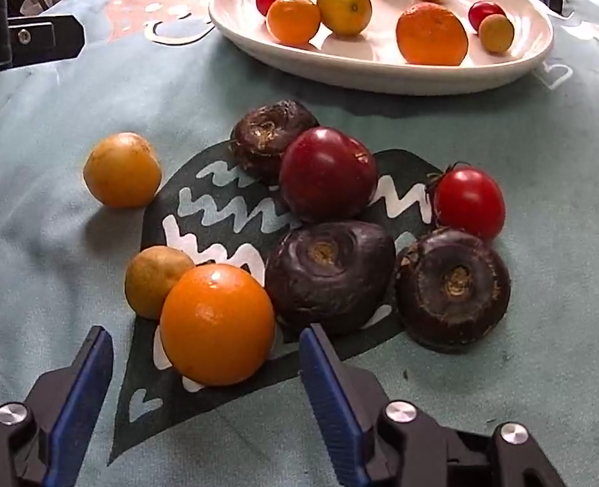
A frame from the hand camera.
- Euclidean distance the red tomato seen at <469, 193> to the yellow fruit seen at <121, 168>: 146 millimetres.
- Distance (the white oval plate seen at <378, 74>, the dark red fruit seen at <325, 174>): 70 millimetres.
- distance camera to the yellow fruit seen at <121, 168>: 164 millimetres.
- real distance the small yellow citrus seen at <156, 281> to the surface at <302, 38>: 184 millimetres.
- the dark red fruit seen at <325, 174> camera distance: 152 millimetres.
